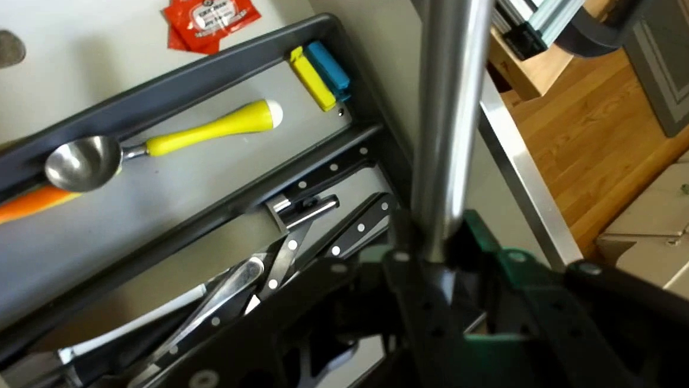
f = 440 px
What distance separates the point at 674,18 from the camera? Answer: approximately 187.9 centimeters
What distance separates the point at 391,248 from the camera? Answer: approximately 13.3 centimeters
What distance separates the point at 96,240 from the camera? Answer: approximately 35.9 centimeters
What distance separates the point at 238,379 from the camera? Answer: approximately 8.3 centimeters
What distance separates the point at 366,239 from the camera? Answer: approximately 43.6 centimeters
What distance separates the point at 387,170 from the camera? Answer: approximately 44.3 centimeters
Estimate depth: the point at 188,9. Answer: approximately 39.6 centimeters
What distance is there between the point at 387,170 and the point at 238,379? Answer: approximately 37.0 centimeters
